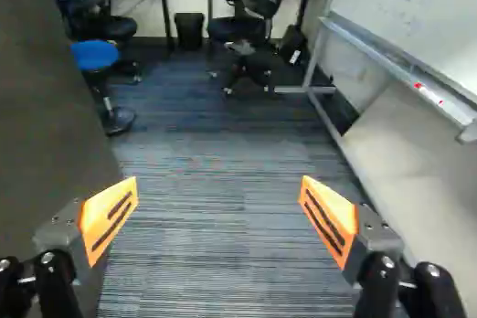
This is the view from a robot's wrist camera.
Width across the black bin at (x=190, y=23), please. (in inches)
That'd be about 11.9 in.
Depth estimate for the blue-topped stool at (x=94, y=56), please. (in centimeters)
Depth: 126.9 cm.
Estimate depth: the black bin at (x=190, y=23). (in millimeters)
Approximately 2708 mm.
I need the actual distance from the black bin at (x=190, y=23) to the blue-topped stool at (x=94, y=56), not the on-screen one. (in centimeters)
The distance is about 175.4 cm.
